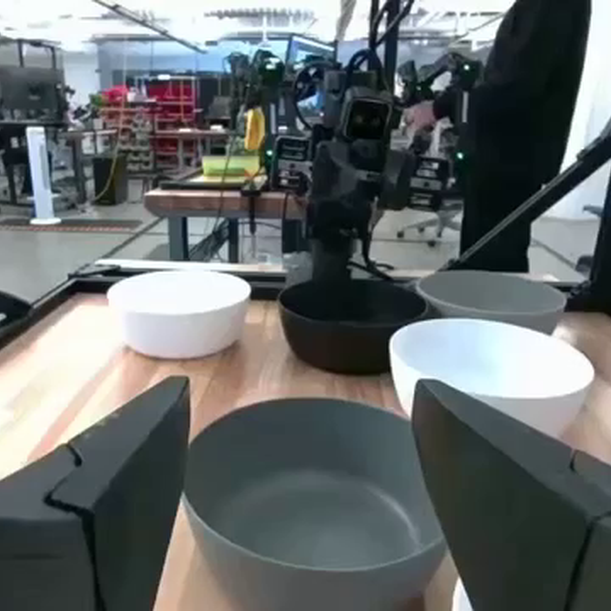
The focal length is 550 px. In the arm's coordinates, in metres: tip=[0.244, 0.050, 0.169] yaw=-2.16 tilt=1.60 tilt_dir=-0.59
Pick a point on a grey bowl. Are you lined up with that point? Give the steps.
Grey bowl: pixel (304, 499)
Where the gripper would land if lowered vertically: below the image
Offset right in the image ~ 0.018 m
Offset up in the image ~ 0.219 m
Image right, in the arm's axes = (cos(yaw), sin(yaw)) = (cos(-2.16), sin(-2.16)) = (-0.556, -0.831)
Image up, in the arm's axes = (-sin(yaw), cos(yaw)) = (0.831, -0.556)
Move = offset right * image right + offset up * image up = 0.018 * (-0.556, -0.831) + 0.219 * (0.831, -0.556) = (0.172, -0.137) m
Target = tip + move = (0.244, 0.050) + (0.172, -0.137) = (0.416, -0.087) m
Distance to move = sqrt(0.172**2 + (-0.137)**2) = 0.220 m
Lined up (within 0.02 m)? 0.220 >= 0.02, so no
